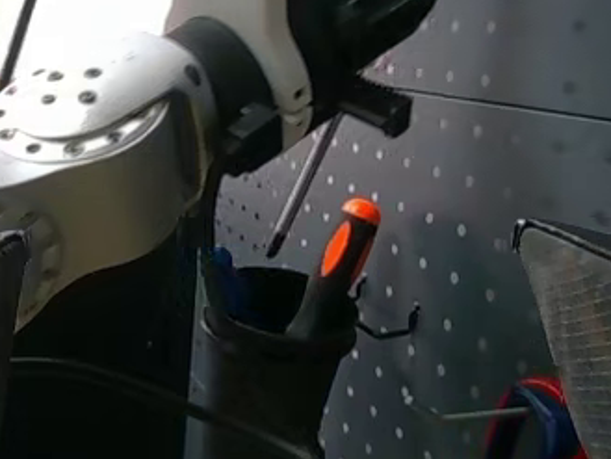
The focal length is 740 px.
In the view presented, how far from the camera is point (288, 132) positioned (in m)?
0.244

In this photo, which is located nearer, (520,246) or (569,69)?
(520,246)

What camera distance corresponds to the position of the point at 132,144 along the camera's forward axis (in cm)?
19.2

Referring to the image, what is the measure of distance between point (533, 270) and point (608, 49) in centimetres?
21.0

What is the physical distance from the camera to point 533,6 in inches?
12.52

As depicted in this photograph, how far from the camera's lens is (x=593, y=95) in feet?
0.971

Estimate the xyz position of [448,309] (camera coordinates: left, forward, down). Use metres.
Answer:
(-0.069, 0.376, 0.039)

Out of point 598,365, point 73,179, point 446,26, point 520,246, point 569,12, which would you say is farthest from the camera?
point 446,26

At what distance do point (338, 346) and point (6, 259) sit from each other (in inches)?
11.43

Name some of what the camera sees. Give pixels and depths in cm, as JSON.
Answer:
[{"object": "orange-handled screwdriver", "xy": [340, 253], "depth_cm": 39.2}, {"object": "black cup", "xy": [262, 393], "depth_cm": 36.7}]

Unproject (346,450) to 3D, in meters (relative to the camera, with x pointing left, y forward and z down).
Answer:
(-0.024, 0.467, 0.136)

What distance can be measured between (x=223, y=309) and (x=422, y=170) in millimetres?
124

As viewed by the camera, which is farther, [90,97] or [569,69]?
[569,69]

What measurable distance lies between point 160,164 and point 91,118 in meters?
0.024

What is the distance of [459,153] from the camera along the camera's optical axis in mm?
362

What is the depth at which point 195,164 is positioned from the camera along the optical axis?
0.715 ft

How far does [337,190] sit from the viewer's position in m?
0.455

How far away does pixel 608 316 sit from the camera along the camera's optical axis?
3.56 inches
